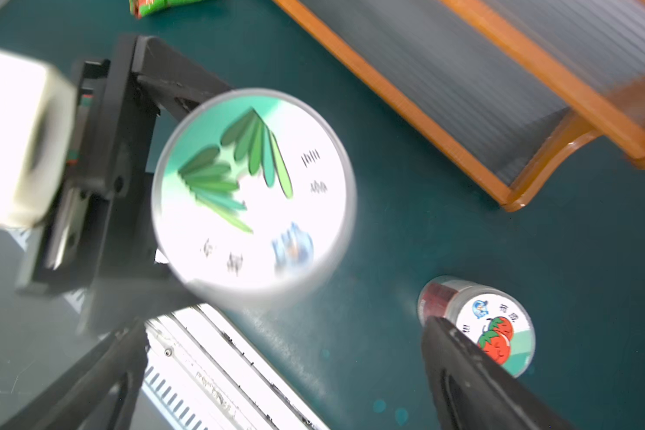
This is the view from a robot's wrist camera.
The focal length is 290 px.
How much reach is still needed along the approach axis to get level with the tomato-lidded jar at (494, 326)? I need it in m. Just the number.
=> 0.140
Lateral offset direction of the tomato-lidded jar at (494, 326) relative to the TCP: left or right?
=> right
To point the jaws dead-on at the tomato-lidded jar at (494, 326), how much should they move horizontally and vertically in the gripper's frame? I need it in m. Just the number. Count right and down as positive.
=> 0.216, 0.178
